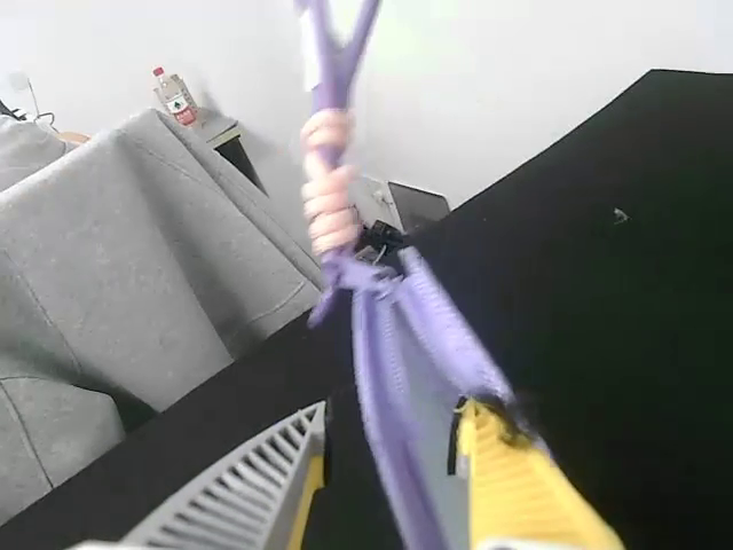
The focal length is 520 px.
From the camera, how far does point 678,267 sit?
0.384m

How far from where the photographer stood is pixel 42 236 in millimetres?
566

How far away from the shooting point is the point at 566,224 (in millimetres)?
464

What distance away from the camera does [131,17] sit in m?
1.713

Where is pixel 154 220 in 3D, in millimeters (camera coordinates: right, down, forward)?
(-241, -59, 627)

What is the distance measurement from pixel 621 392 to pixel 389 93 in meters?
1.370

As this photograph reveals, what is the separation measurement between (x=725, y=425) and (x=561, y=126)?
86.2cm

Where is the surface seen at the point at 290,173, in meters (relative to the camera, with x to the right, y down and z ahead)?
(-0.258, -0.385, 2.086)

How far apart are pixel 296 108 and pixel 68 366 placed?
1553 millimetres

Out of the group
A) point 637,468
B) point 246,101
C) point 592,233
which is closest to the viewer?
point 637,468

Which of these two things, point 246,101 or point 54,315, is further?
point 246,101

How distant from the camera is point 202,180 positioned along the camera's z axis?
2.215 feet

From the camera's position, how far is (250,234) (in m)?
0.742

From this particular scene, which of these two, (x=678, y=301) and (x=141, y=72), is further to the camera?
(x=141, y=72)

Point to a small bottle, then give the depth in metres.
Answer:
(175,94), 1.831 metres

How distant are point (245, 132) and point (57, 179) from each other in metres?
1.486

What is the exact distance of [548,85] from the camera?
1.017m

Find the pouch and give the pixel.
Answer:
(424,379)

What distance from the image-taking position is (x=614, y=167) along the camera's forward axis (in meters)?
0.492
